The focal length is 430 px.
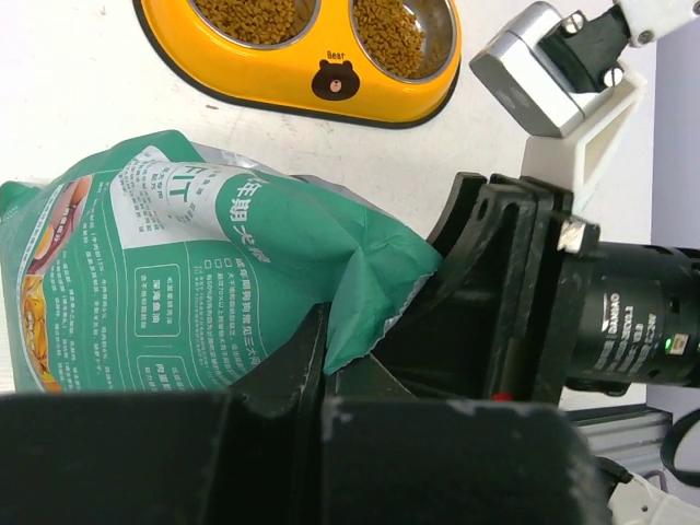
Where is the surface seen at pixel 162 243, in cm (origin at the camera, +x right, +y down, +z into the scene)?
(-7.2, -0.9, 16.6)

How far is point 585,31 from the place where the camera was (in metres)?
0.134

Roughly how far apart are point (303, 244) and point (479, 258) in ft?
0.194

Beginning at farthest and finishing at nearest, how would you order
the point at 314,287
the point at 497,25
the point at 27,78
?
the point at 497,25 → the point at 27,78 → the point at 314,287

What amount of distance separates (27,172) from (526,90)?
41.5 centimetres

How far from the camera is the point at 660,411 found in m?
0.724

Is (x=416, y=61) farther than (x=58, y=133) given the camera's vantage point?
Yes

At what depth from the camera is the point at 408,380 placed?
0.166 metres

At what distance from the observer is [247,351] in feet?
0.511

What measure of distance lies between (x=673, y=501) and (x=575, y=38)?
49.4 centimetres

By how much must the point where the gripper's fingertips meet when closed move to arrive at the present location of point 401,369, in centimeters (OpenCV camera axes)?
(2.6, 2.2, 1.7)

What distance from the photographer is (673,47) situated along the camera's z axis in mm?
726

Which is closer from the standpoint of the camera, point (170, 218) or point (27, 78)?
point (170, 218)

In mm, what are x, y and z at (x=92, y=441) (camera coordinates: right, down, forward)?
(-19, 13, 31)

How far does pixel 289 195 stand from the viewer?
0.145 m

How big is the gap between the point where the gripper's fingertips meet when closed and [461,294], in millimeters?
45

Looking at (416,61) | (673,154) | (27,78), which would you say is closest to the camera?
(27,78)

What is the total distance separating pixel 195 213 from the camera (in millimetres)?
157

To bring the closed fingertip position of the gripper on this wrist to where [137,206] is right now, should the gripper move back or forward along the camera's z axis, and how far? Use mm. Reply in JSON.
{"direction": "forward", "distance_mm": 23}

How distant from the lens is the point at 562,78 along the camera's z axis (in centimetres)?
14.1

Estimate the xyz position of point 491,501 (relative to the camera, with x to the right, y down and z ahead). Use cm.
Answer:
(1.0, 1.6, 2.9)

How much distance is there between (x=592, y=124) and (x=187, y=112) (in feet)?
1.282

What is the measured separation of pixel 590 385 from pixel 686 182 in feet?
2.374

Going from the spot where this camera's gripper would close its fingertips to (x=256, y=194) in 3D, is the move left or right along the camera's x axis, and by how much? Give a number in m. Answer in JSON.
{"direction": "left", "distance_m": 0.026}

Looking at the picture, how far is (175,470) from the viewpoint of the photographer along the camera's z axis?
1.19 inches

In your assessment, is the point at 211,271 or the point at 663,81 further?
the point at 663,81

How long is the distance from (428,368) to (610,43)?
125mm
